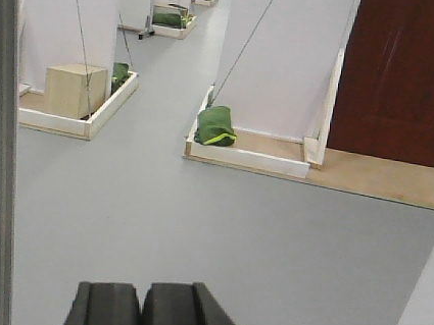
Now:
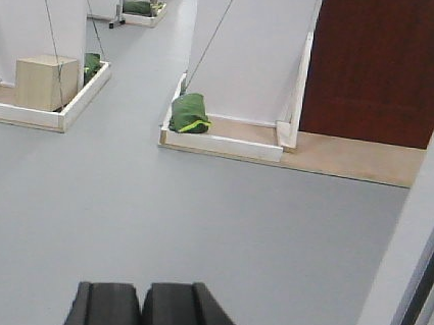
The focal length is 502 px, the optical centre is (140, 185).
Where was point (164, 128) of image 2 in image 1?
[190, 140]
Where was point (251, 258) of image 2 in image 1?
[274, 275]
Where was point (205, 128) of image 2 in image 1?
[231, 142]
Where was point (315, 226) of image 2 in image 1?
[340, 245]
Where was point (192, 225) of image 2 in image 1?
[214, 239]
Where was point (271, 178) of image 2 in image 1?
[296, 195]
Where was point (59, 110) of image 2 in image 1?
[86, 118]
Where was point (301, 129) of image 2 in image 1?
[329, 146]
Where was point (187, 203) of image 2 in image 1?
[210, 216]
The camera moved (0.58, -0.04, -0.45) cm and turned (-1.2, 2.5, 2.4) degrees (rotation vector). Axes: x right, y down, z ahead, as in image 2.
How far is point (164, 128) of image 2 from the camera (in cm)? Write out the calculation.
Match in image 1: (190, 140)
Lens distortion: small
Corrected for the turn = (190, 140) rotated by (1.2, -2.5, -2.4) degrees = (166, 128)
Disparity in x = 166 - 164 = 2 px, too small to triangulate
Estimated depth ~ 266.5 cm
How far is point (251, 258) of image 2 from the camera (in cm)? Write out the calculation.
Match in image 1: (274, 275)
Lens distortion: small
Corrected for the turn = (274, 275) rotated by (1.2, -2.5, -2.4) degrees = (254, 258)
Disparity in x = 254 - 251 = 3 px, too small to triangulate
Estimated depth ~ 185.5 cm
